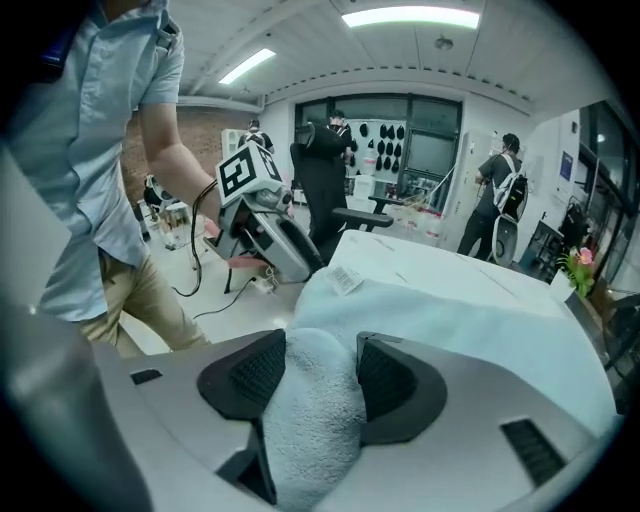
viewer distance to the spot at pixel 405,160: 233cm
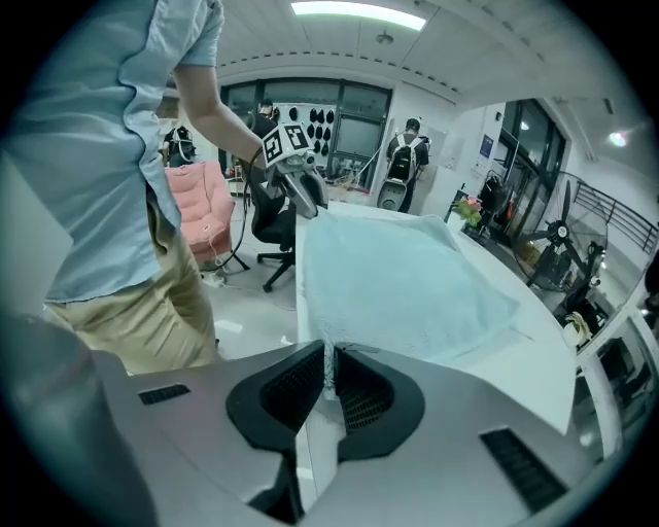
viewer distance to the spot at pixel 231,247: 106cm
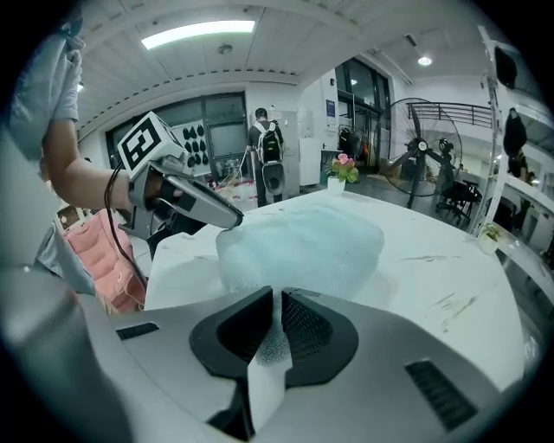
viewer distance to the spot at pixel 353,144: 285cm
